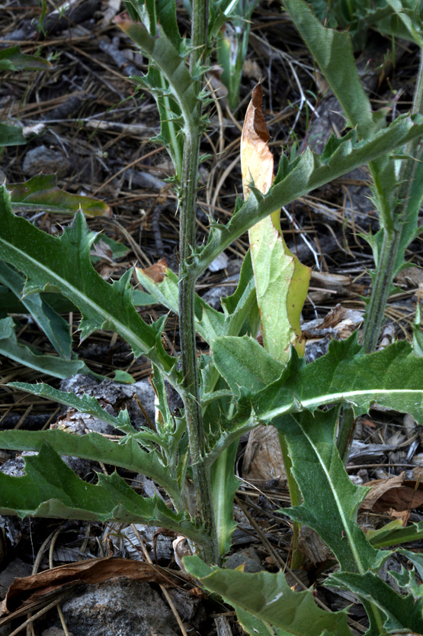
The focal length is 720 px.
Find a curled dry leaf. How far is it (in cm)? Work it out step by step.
Position in the image: (270, 246)
Opposite edges: (254, 88), (286, 359)
Size in the image = sqrt((286 - 254)^2 + (359 - 88)^2) = 273 px
Physical size ≈ 15.5 cm
Distance from the camera = focal length * physical size / size in the image = 720 * 15.5 / 273 = 40.9 cm
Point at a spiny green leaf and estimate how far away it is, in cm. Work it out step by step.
Position in the image: (326, 488)
Opposite edges: (297, 413), (358, 572)
Size in the image = sqrt((358 - 297)^2 + (572 - 413)^2) = 170 px
Physical size ≈ 8.9 cm
Distance from the camera = focal length * physical size / size in the image = 720 * 8.9 / 170 = 37.7 cm
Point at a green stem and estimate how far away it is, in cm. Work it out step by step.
Position in the image: (294, 502)
Opposite edges: (283, 435), (299, 566)
Size in the image = sqrt((299 - 283)^2 + (566 - 435)^2) = 132 px
Physical size ≈ 7.6 cm
Distance from the camera = focal length * physical size / size in the image = 720 * 7.6 / 132 = 41.5 cm
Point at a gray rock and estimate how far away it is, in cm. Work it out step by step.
Position in the image: (112, 401)
Opposite edges: (66, 411), (179, 398)
Size in the image = sqrt((179 - 66)^2 + (411 - 398)^2) = 114 px
Physical size ≈ 7.8 cm
Distance from the camera = focal length * physical size / size in the image = 720 * 7.8 / 114 = 49.3 cm
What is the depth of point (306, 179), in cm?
31.3
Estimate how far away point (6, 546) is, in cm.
40.6
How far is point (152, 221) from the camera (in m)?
0.700
